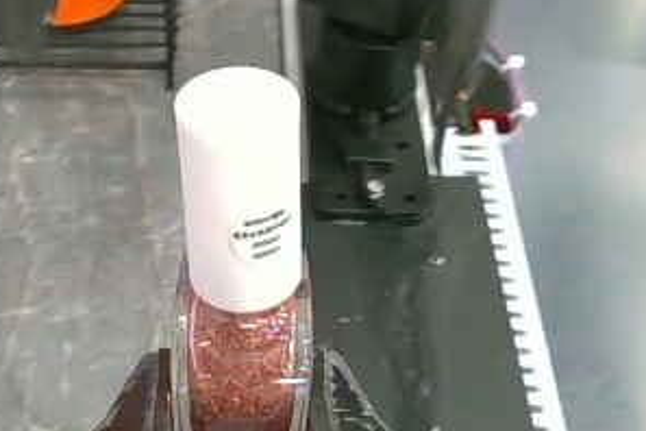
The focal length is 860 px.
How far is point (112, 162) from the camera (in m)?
0.499
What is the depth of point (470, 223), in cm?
48.7
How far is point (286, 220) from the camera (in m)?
0.112
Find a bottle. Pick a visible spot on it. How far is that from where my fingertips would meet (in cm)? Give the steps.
Where the fingertips would meet: pixel (248, 370), depth ≈ 14.9 cm
Bottle: pixel (242, 321), depth ≈ 12.1 cm
Forward = object depth − fingertip depth = 12.1 − 14.9 = -2.8 cm
Right of the fingertips ≈ 0.0 cm
Down from the fingertips ≈ -1.0 cm
Distance = √(forward² + right² + down²) = √((-2.8)² + 0.0² + (-1.0)²) = 3.0 cm
